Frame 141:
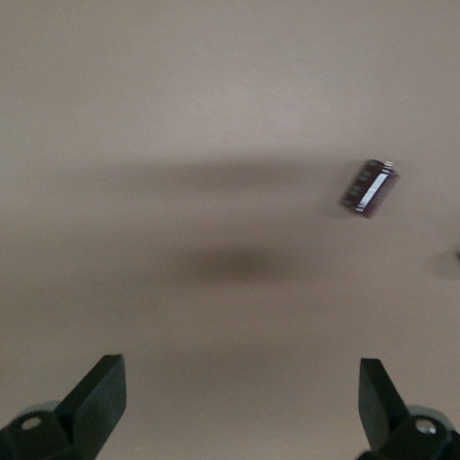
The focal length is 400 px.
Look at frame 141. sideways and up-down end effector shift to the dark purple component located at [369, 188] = 10.5 cm right, 6.5 cm up.
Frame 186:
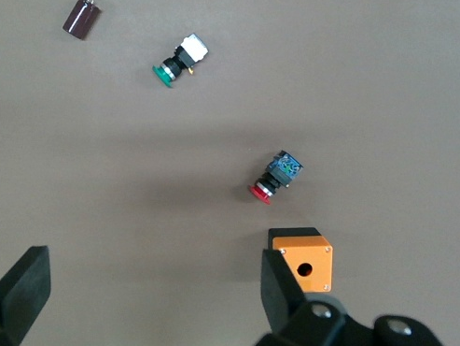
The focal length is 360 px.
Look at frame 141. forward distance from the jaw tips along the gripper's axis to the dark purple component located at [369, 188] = 21.9 cm.
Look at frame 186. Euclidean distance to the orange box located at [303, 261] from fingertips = 41.3 cm.
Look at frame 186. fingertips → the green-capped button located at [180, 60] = 37.2 cm.
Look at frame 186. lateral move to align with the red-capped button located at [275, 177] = 15.0 cm right.
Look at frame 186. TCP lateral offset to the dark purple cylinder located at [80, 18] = 12.6 cm left.
